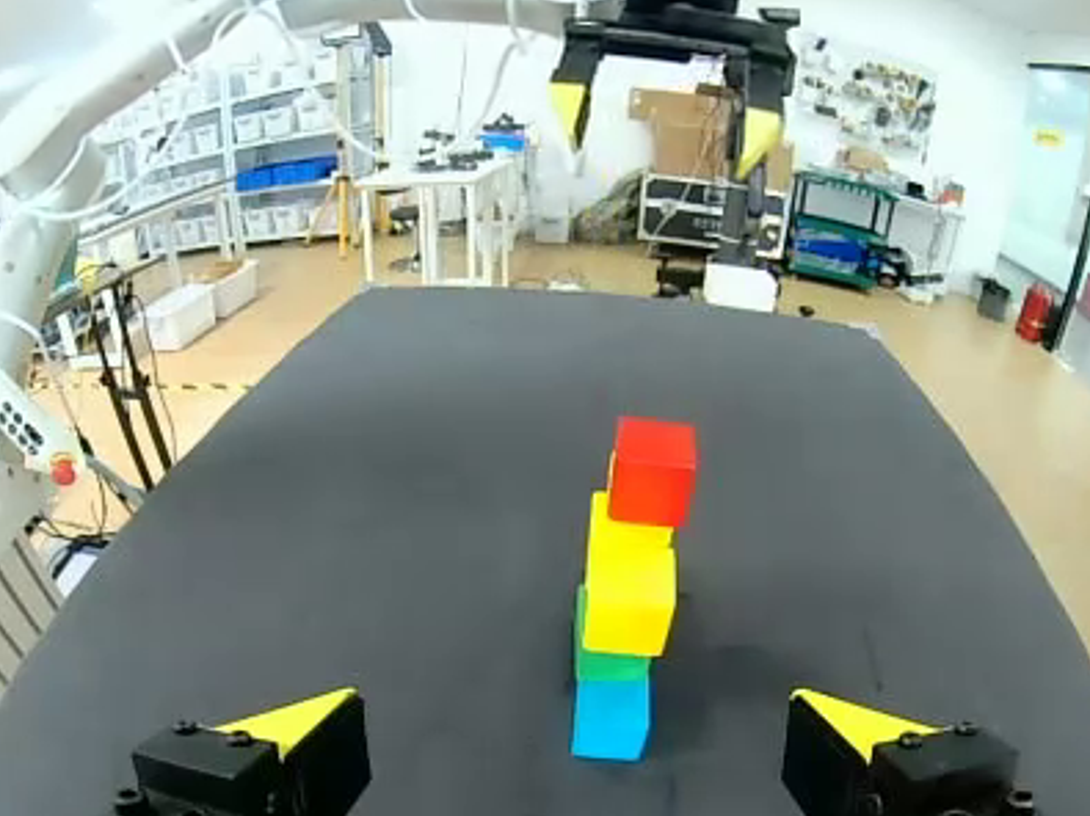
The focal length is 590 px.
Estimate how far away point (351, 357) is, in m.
0.538
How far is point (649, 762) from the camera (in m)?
0.238
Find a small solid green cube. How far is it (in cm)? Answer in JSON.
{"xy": [589, 665], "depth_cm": 22.9}
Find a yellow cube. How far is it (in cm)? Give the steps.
Pixel: (630, 583)
Endpoints: (627, 653), (633, 543)
Span in pixels = √((633 − 627)² + (653 − 543)²) = 110 px
Real span ≈ 4.1 cm
Depth = focal length × real span ÷ span in pixels = 590 × 4.1 ÷ 110 = 22.0 cm
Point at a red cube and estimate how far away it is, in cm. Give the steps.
Pixel: (655, 453)
Endpoints: (646, 522), (659, 423)
Span in pixels = √((659 − 646)² + (522 − 423)²) = 100 px
Real span ≈ 3.9 cm
Depth = focal length × real span ÷ span in pixels = 590 × 3.9 ÷ 100 = 23.0 cm
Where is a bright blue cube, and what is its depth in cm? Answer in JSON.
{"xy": [613, 715], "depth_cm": 22.5}
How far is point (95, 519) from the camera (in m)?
1.312
